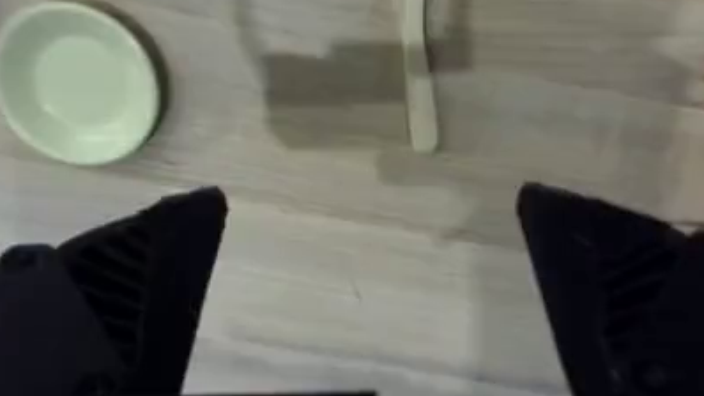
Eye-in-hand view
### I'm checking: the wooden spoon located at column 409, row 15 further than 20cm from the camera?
yes

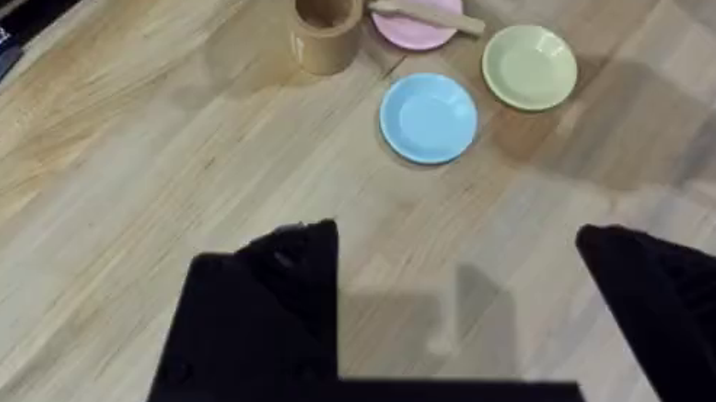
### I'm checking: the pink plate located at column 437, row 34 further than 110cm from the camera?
no

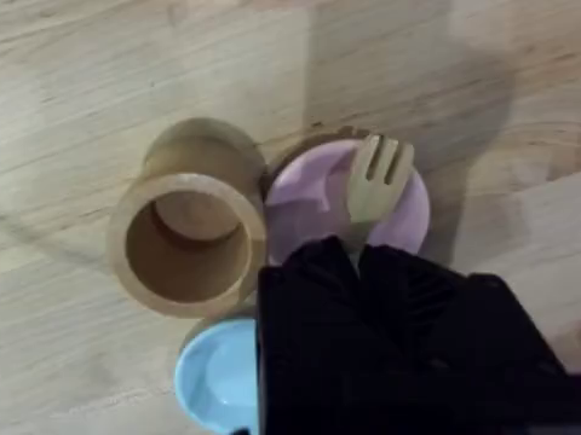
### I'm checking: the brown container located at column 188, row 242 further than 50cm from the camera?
no

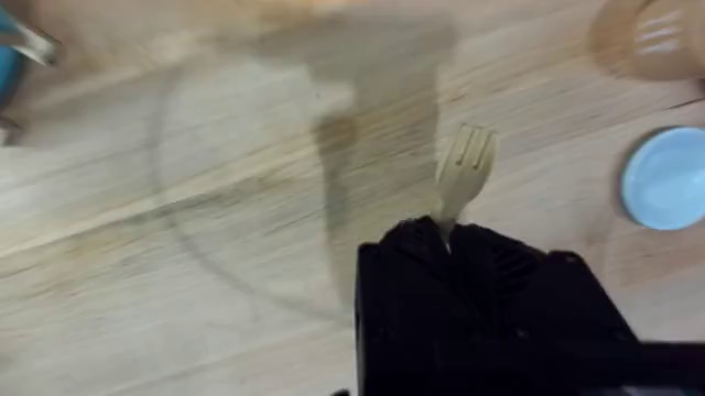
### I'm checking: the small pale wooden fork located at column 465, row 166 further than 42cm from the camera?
no

